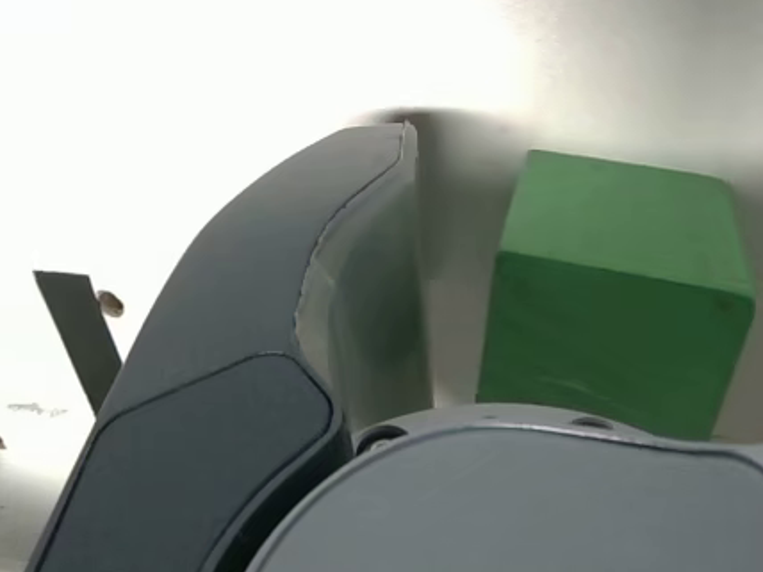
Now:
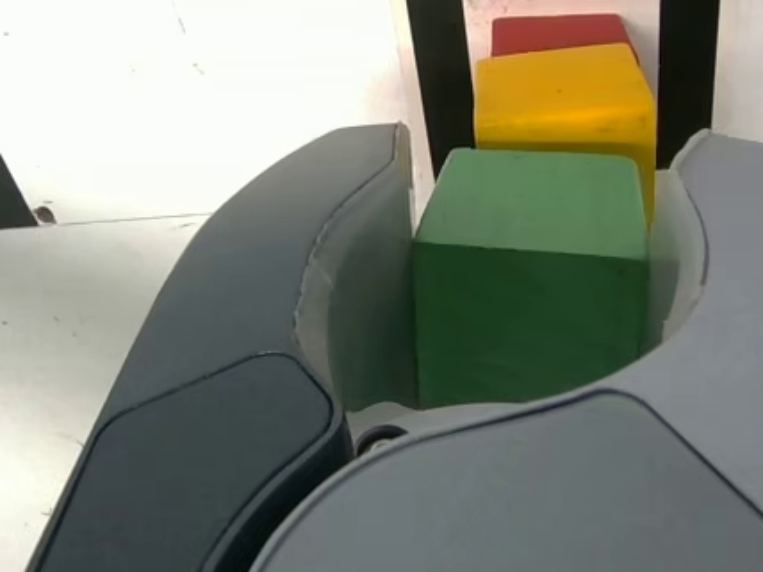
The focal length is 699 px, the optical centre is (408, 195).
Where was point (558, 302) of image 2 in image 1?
moved
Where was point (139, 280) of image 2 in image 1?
out of view
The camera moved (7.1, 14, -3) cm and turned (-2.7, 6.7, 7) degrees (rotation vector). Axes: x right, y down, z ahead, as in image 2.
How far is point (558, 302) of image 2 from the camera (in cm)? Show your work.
Same point in image 1: it moved, so can't triangulate
Estimated depth ≈ 11.8 cm
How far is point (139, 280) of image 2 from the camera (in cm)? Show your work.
Same point in image 1: out of view, so can't triangulate
Estimated depth ≈ 30.1 cm
